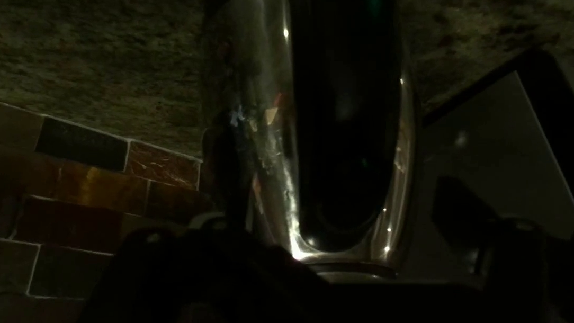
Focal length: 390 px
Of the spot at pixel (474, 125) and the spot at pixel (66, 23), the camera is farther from the spot at pixel (474, 125).
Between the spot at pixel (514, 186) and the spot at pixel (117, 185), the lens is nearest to the spot at pixel (514, 186).
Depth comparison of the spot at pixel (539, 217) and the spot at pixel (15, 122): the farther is the spot at pixel (15, 122).
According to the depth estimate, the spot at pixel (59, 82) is 37.8cm from the camera.
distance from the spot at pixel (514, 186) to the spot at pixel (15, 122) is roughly 50.1cm
